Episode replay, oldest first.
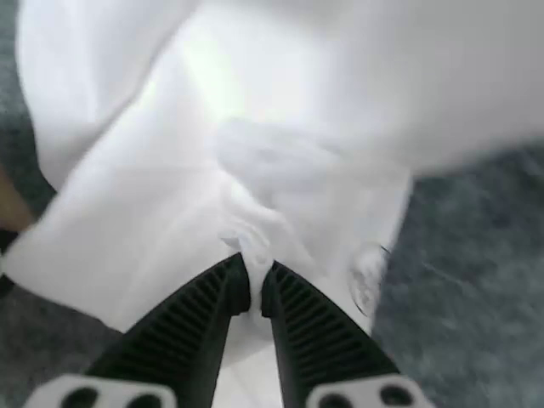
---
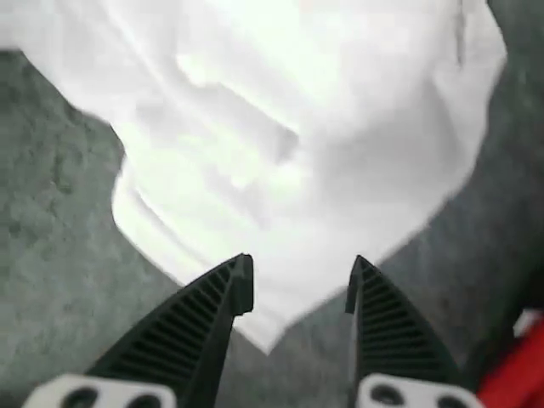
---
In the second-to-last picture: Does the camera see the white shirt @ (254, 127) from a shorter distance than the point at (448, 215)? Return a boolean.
True
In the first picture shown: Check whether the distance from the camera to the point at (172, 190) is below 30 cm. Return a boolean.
True
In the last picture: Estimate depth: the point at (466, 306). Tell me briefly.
About 20.4 cm.
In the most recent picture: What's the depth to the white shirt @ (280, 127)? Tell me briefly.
I'd estimate 16.7 cm.
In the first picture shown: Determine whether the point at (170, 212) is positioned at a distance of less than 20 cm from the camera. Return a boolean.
True
